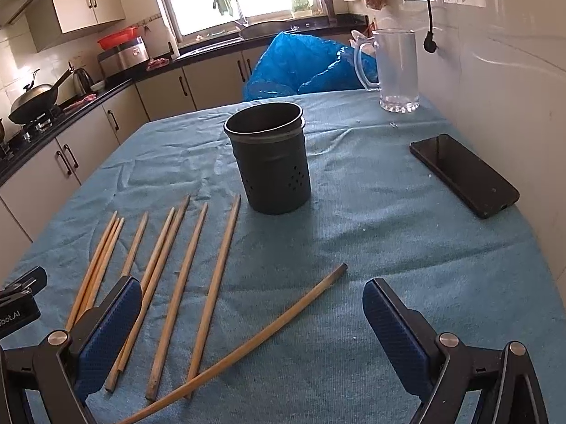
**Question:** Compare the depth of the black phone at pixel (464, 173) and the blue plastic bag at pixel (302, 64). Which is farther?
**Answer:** blue plastic bag

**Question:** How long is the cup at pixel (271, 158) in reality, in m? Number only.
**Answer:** 0.126

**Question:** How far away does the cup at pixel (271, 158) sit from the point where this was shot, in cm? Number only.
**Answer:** 26.2

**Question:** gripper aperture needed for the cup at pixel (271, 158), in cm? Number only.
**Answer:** 7.1

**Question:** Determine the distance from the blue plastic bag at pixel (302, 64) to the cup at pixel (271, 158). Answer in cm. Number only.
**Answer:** 68.1

